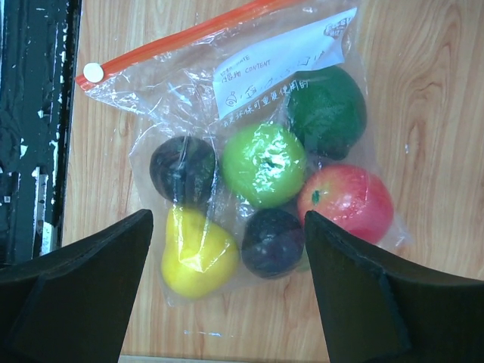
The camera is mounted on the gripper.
As the camera sees it, how much left or right, up or down, and forward or back does the dark green fruit at <184, 162> need to travel to get to the red apple at <345, 193>? Answer in millimetres. No need to be exact. Right: 133 millimeters, down: 25 millimeters and back: 13 millimeters.
From what you can see, is the dark green fruit at <184, 162> too wide to fit between fingers opened to 20 millimeters? Write 1 for yes and 0 for no. 1
